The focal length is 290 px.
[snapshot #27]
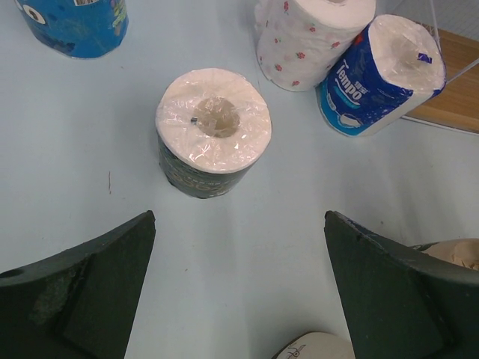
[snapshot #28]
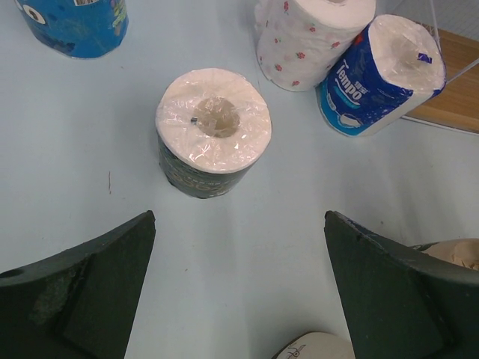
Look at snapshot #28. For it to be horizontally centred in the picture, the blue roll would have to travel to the right.
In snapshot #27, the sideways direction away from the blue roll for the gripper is right.
